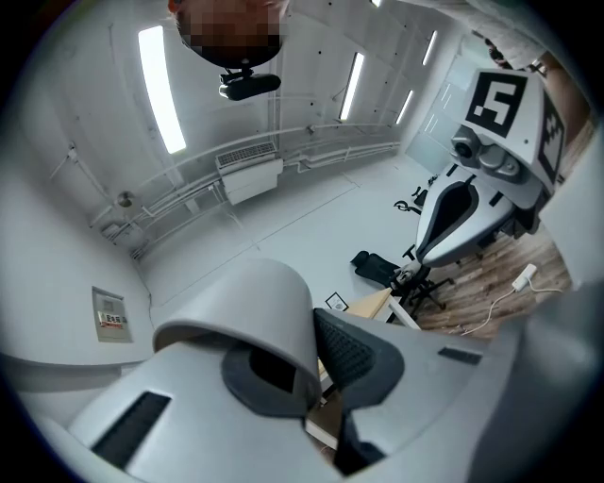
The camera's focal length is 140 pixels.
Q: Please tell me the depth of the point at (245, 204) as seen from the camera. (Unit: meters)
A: Around 2.178 m.
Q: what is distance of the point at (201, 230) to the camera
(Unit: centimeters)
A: It's 181.5 cm away.
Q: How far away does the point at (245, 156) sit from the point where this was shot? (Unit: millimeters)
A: I'd estimate 1541 mm.
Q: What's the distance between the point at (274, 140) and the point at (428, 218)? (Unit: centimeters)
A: Close to 262.9 cm.
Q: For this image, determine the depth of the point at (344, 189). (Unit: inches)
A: Its depth is about 105.7 in.
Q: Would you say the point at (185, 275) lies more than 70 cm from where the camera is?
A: yes
